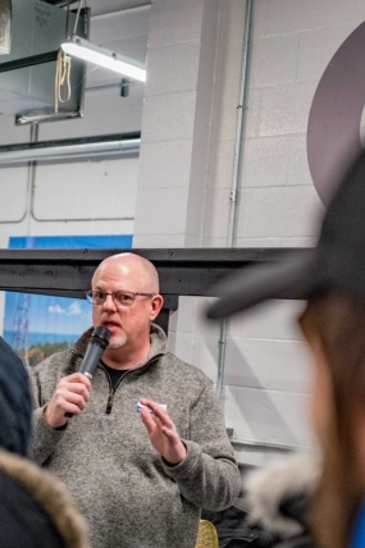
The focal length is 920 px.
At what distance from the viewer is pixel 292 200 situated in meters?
4.32

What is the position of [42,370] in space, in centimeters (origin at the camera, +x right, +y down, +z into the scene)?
(-40, 28, 265)

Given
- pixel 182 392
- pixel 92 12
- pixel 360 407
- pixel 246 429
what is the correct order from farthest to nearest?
pixel 92 12 → pixel 246 429 → pixel 182 392 → pixel 360 407

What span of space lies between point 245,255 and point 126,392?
2.99ft

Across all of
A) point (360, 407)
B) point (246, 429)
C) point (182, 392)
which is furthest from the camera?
point (246, 429)

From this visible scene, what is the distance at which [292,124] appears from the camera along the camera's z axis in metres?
4.36

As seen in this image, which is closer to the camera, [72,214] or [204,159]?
[204,159]

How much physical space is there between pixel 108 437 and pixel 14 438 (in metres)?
1.26

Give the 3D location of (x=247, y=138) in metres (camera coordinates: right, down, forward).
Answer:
(0.30, -0.62, 4.48)

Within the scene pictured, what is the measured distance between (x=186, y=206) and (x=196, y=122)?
40 centimetres

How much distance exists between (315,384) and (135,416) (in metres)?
1.88

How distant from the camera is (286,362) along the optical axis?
418cm

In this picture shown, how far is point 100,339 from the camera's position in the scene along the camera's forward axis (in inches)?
97.1

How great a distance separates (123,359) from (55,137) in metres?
8.52

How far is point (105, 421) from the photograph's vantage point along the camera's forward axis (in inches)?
95.7

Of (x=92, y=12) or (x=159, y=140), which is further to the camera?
(x=92, y=12)

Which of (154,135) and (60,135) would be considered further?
(60,135)

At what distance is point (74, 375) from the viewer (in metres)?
2.23

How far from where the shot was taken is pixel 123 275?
8.64ft

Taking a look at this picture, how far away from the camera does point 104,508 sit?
2285 mm

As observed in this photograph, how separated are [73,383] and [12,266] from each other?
175 centimetres

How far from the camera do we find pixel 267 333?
4.22 metres

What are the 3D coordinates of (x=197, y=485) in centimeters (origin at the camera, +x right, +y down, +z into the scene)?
(4, 53, 230)
